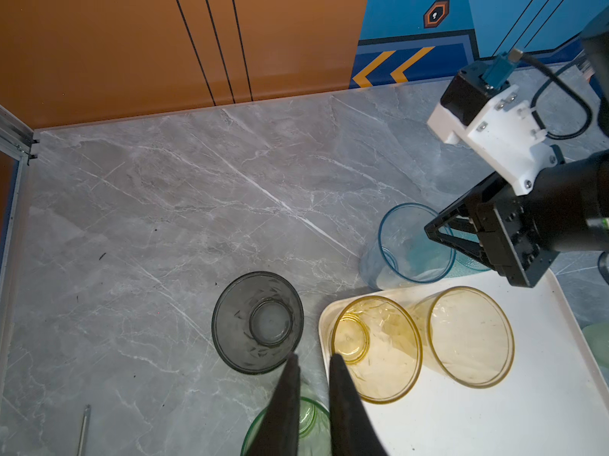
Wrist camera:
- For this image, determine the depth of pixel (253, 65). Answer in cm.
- 45cm
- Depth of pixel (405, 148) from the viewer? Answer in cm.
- 47cm
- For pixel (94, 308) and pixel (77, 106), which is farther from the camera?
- pixel (77, 106)
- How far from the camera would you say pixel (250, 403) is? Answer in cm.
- 34cm
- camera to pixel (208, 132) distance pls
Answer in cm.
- 47cm
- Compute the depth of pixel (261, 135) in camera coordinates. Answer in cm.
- 47cm
